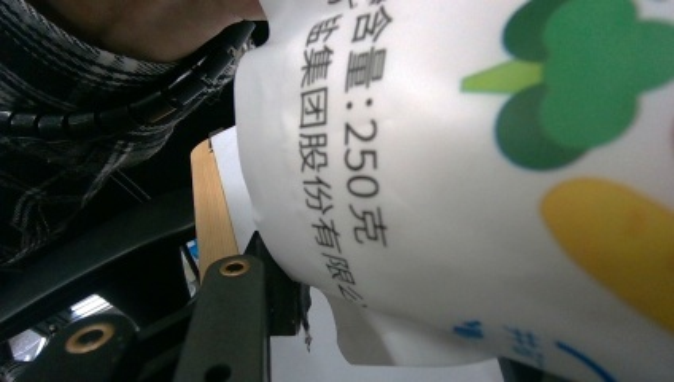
**Question:** how far the surface at [123, 327] from the surface at [150, 225]
(Unit: meters)
**Answer:** 0.358 meters

**Question:** Distance to the surface at [42, 307] exceeds distance to the surface at [123, 327] by how much? (Unit: meters)
**Answer:** 0.277 meters

**Question:** Compute the depth of the surface at [29, 306] in camera coordinates. (Unit: meters)
**Answer:** 0.337 meters

**Question:** i need the depth for the surface at [150, 225]
(Unit: meters)
**Answer:** 0.382 meters

**Question:** how far apart the surface at [42, 307] and the surface at [29, 306]
(Unit: meters)
**Answer:** 0.010 meters

**Question:** How far off is the surface at [75, 282] from whoever took this picture? (Unit: meters)
**Answer:** 0.349 meters

